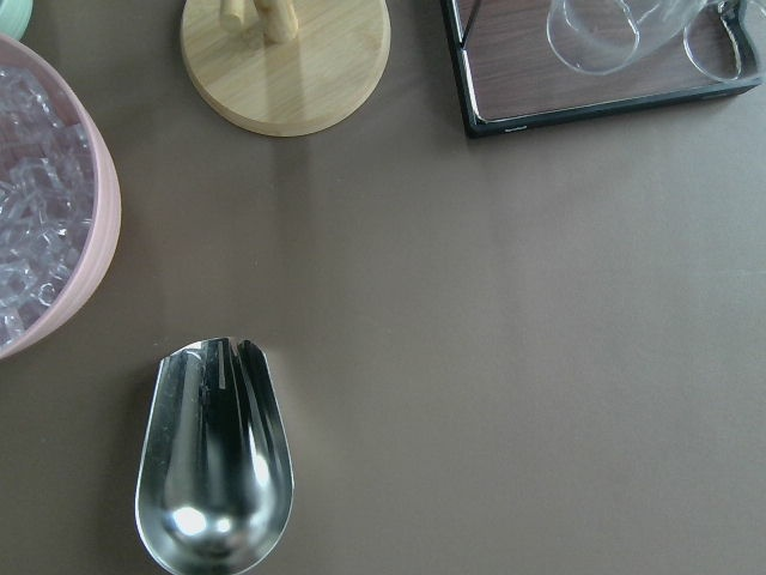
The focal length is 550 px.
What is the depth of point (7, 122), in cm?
35.2
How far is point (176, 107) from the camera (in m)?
0.408
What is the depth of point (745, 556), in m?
0.382
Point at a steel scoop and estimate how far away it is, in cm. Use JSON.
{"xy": [213, 490], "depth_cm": 35.4}
